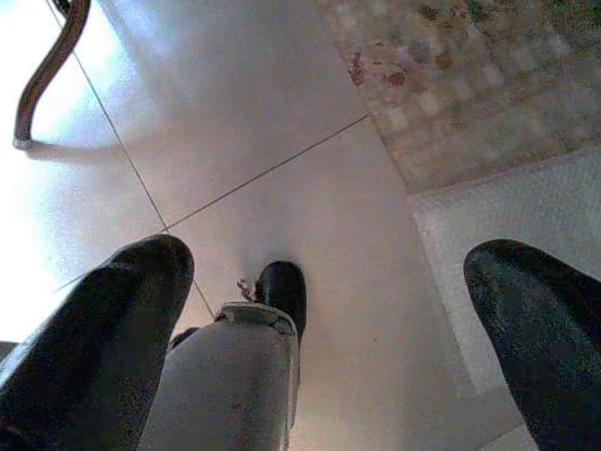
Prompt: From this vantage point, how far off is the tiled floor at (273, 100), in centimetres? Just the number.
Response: 64.0

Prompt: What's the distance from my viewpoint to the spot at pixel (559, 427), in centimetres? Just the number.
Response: 7.4

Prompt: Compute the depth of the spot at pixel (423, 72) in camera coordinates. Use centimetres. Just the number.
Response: 64.6

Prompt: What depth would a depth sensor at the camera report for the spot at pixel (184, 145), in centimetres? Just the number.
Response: 63.6

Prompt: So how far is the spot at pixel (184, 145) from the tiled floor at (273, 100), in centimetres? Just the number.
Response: 14.5

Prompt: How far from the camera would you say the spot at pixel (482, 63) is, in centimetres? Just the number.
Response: 64.4

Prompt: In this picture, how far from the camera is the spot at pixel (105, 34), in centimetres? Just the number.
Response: 64.1

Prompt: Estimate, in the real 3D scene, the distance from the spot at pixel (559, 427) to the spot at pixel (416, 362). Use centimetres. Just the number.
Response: 59.7

